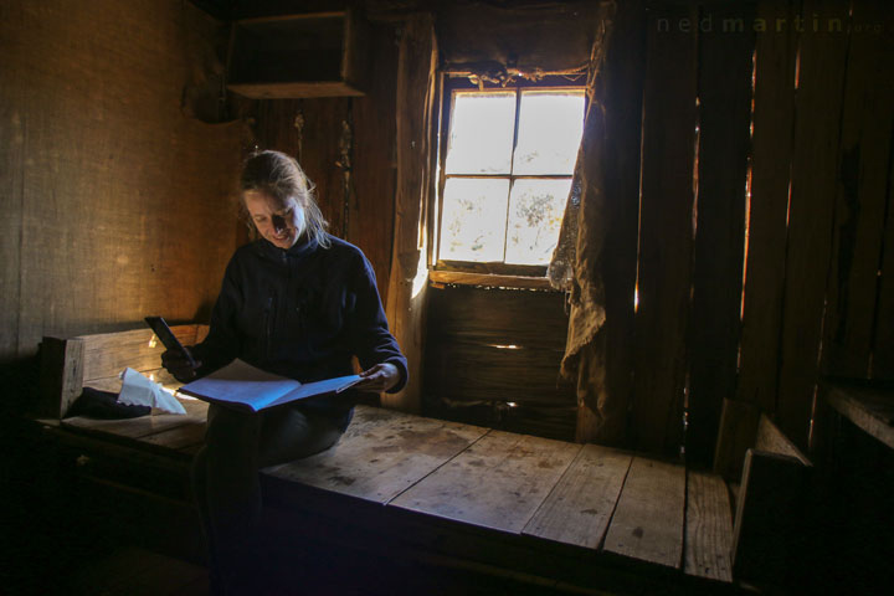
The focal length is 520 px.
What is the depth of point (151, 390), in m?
2.57
